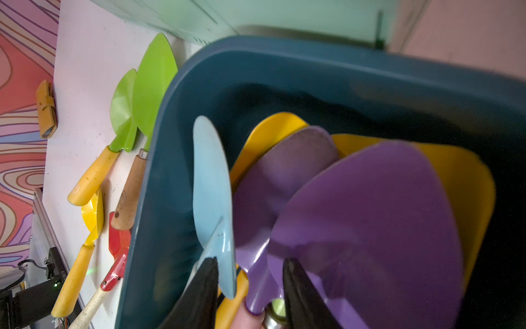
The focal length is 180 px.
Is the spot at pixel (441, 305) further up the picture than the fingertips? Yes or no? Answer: No.
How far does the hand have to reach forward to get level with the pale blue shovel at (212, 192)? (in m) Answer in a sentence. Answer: Only counting the approach direction, the pale blue shovel at (212, 192) is forward of the fingertip plane by 0.027 m.
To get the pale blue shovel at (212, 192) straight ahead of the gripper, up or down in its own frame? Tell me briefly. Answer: Move the gripper up.
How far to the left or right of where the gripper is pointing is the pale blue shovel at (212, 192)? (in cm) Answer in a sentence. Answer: The side offset from the fingertips to the pale blue shovel at (212, 192) works out to 2.5 cm left.
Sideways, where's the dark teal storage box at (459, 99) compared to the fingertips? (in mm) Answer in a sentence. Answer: The horizontal offset in the image from the tool tip to the dark teal storage box at (459, 99) is 50 mm right.
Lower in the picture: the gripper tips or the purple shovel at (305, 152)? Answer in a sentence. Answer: In the picture, the gripper tips appear lower than the purple shovel at (305, 152).
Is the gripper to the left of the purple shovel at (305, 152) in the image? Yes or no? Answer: yes
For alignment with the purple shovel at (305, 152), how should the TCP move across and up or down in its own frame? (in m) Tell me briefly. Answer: Move the gripper 0.022 m right and 0.056 m up.
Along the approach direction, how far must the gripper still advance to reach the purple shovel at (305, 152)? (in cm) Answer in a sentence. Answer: Ignoring sideways offset, the purple shovel at (305, 152) is ahead of the fingertips along the gripper's pointing direction by 1.2 cm.
